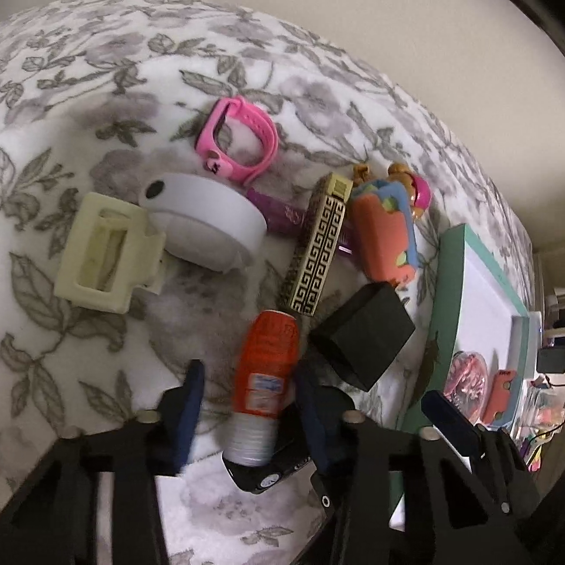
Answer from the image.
Which has fewer pixel columns between it and the image's right edge: the black block near (363, 336) or the orange bottle near (271, 346)?
the black block
To drag a cursor across this photo from the orange bottle near (271, 346) to the black block near (363, 336), which way would you move the mouse, left or right?
right
